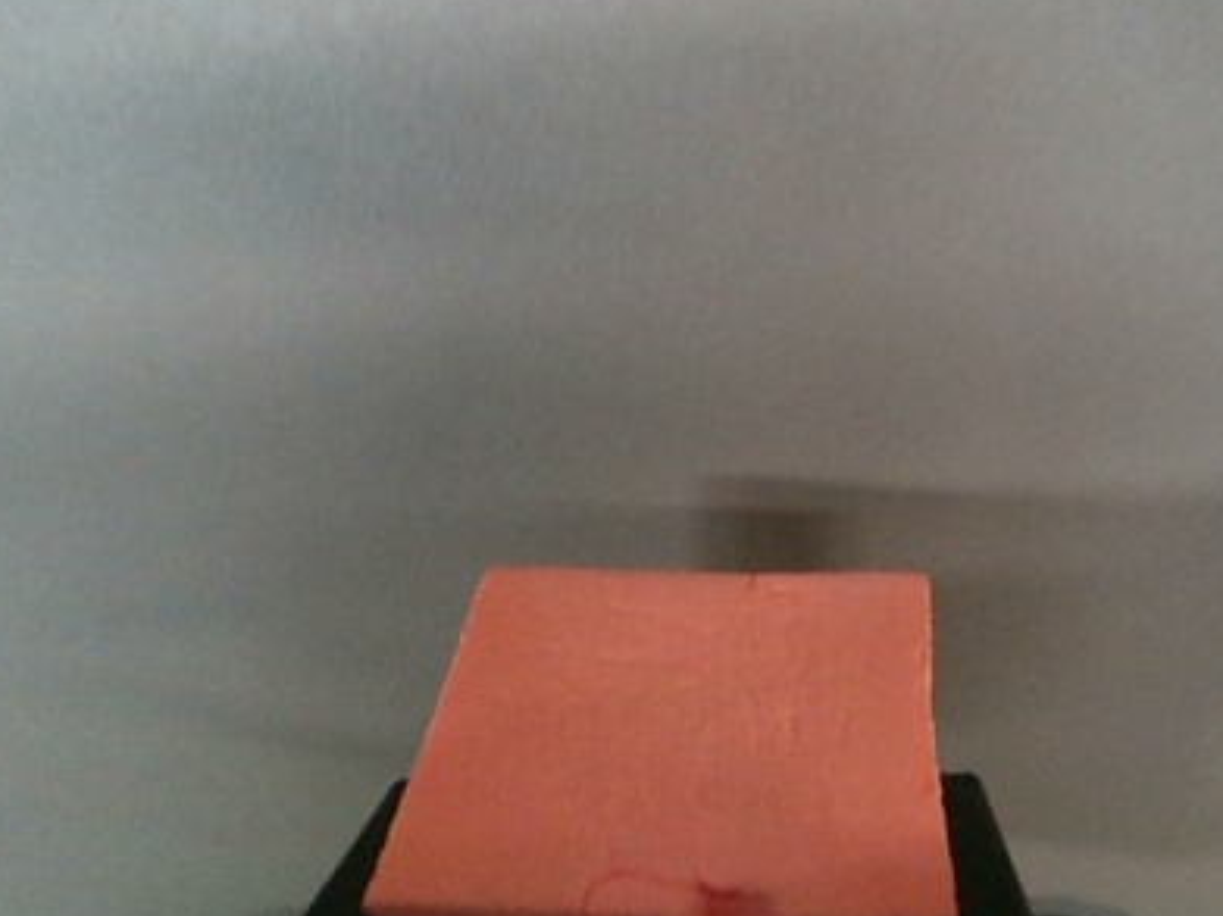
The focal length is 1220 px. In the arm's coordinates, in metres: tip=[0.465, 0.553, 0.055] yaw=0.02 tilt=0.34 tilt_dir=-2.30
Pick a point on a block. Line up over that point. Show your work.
Block: at (664, 773)
Going straight down, the gripper lands at: (688, 826)
Error right in the picture ~ 0.003 m
Error up in the picture ~ 0.025 m
Picture right, in the arm's axes = (cos(yaw), sin(yaw)) = (cos(0.02), sin(0.02)) = (1.000, 0.020)
Picture up, in the arm's axes = (-sin(yaw), cos(yaw)) = (-0.020, 1.000)
Move = error right * picture right + error up * picture up = 0.003 * (1.000, 0.020) + 0.025 * (-0.020, 1.000) = (0.003, 0.025) m
Goal = tip + move = (0.465, 0.553) + (0.003, 0.025) = (0.468, 0.578) m
Distance to move = sqrt(0.003**2 + 0.025**2) = 0.025 m
Lined up before the move (within 0.02 m)? 0.025 >= 0.02, so no
